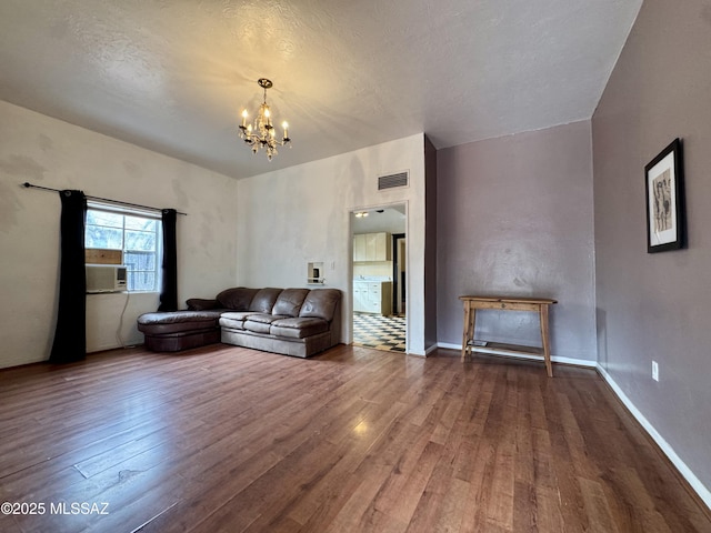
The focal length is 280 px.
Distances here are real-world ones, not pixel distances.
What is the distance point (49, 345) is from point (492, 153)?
6.27 metres

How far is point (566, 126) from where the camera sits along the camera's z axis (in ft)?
11.3

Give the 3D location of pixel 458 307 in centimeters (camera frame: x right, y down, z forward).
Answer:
(148, 58, 401)

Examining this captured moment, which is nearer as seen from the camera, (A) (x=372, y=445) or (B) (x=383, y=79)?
(A) (x=372, y=445)

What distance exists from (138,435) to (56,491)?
0.49 meters

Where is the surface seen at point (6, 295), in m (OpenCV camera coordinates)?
(-3.99, 0.34, 3.18)

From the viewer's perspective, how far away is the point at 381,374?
3045 mm

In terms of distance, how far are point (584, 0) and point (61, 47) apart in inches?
159

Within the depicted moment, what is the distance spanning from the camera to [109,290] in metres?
3.96

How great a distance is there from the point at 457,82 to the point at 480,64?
27cm

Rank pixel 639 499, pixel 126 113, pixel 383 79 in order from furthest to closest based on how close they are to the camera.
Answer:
pixel 126 113, pixel 383 79, pixel 639 499

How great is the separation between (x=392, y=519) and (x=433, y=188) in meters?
3.81

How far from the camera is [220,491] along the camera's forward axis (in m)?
1.40

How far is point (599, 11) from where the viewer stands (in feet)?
6.42

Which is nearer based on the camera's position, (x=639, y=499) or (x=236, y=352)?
(x=639, y=499)

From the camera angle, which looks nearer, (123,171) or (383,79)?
(383,79)

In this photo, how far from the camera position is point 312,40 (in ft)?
7.34

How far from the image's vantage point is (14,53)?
2.40 meters

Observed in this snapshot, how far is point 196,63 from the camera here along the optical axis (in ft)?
8.18

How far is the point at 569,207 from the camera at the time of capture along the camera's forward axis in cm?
340

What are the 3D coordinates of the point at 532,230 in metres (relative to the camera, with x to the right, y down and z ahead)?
(2.29, -0.47, 3.60)

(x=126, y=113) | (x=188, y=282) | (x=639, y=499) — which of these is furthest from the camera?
(x=188, y=282)

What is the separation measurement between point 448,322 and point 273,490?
3240mm
